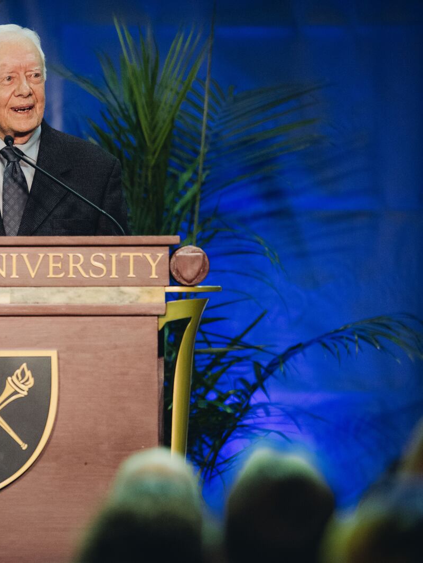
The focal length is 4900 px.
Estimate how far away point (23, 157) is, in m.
10.838
